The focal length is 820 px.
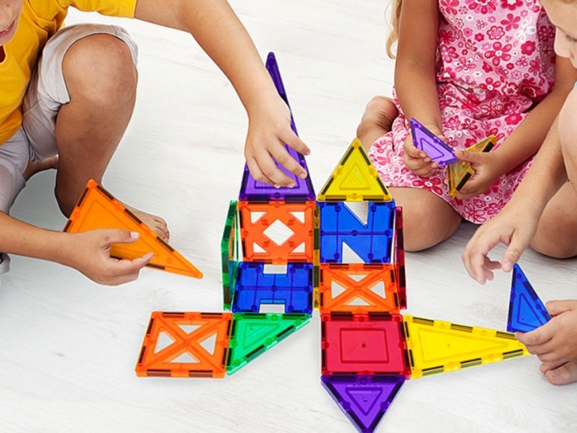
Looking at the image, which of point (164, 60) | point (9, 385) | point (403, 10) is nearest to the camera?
point (9, 385)

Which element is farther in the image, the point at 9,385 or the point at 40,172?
the point at 40,172

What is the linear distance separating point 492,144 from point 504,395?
0.37 m

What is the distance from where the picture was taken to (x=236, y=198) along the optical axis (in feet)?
4.38

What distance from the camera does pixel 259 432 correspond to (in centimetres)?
98

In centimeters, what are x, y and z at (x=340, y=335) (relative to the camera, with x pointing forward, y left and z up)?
(107, -7, -16)

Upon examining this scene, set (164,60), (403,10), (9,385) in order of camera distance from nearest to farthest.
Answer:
(9,385), (403,10), (164,60)

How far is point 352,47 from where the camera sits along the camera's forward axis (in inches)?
66.4

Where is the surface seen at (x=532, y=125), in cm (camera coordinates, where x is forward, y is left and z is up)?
(119, -36, 13)

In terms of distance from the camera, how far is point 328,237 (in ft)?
3.72

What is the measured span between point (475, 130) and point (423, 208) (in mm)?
165

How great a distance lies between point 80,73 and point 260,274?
376 mm

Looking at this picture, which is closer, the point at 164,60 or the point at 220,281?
the point at 220,281

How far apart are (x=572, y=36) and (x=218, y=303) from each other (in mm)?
605

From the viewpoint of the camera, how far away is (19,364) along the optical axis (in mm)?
1086

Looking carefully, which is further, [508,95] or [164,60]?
[164,60]

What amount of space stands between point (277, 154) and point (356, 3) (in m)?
0.95

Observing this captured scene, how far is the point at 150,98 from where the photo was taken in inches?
61.1

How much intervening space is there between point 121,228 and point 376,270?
13.9 inches

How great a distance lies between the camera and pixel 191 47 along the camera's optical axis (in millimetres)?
1696

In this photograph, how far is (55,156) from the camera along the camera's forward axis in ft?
4.59

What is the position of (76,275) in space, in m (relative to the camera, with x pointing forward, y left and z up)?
(1.21, 0.31, -0.09)

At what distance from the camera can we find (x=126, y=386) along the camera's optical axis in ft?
3.44
